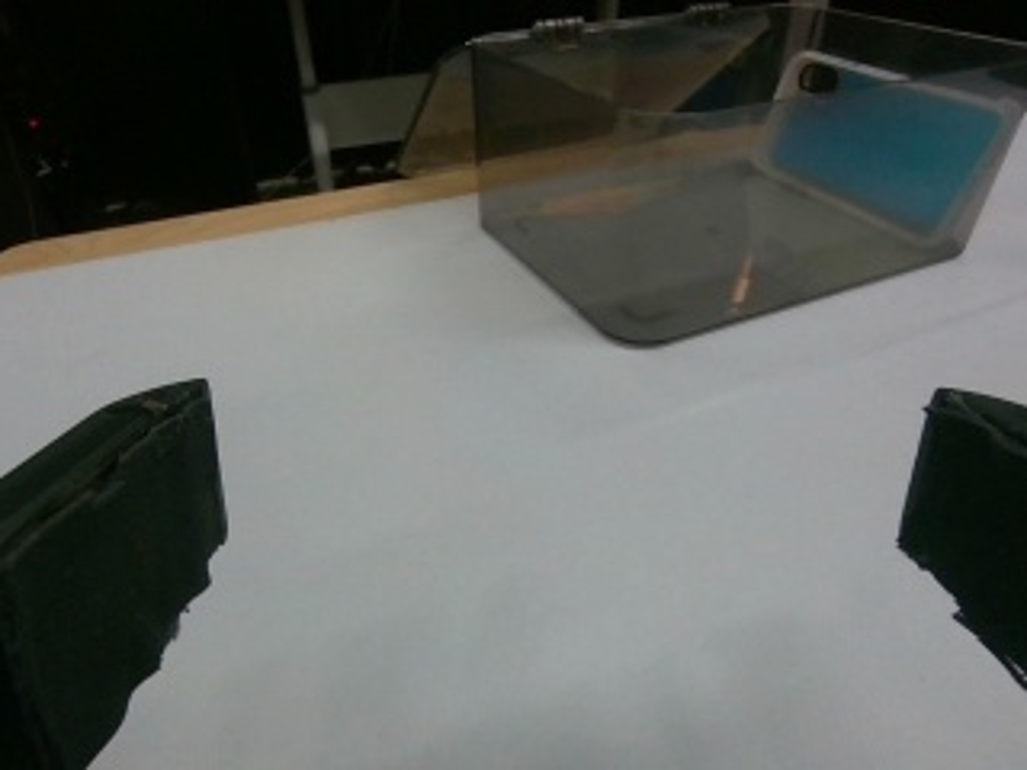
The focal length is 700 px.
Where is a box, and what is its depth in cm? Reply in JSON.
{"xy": [649, 242], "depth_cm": 27.3}
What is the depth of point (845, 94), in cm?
27.1
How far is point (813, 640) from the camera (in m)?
0.188
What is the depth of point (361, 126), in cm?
169.9
